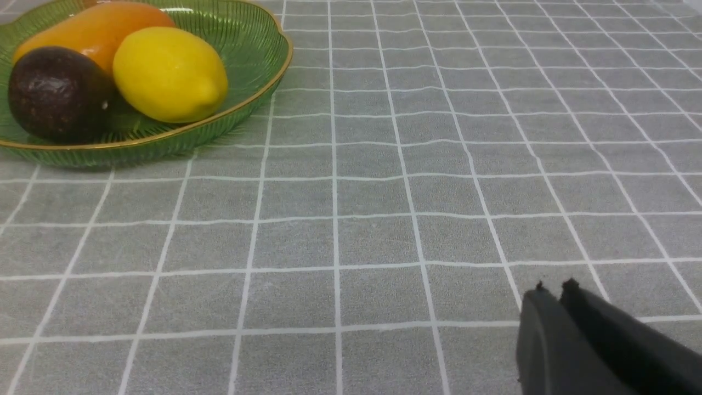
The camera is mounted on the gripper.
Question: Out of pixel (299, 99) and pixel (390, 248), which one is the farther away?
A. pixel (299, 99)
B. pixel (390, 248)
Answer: A. pixel (299, 99)

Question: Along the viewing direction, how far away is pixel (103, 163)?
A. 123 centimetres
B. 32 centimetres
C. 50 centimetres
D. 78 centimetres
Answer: B. 32 centimetres

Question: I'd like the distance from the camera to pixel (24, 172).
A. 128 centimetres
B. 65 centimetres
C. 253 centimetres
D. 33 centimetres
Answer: D. 33 centimetres

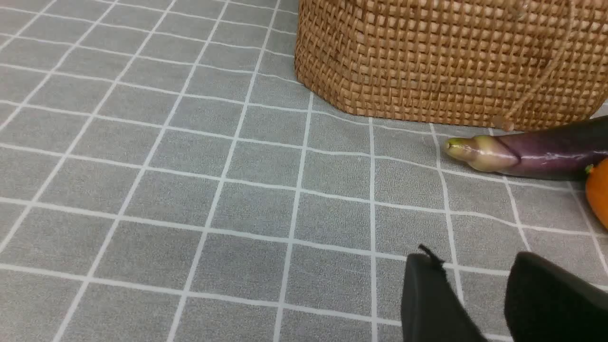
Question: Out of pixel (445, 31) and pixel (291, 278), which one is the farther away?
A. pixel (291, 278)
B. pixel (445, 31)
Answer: B. pixel (445, 31)

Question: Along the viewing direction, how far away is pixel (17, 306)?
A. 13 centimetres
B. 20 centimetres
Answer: B. 20 centimetres

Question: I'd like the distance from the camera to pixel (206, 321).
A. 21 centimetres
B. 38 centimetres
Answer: A. 21 centimetres

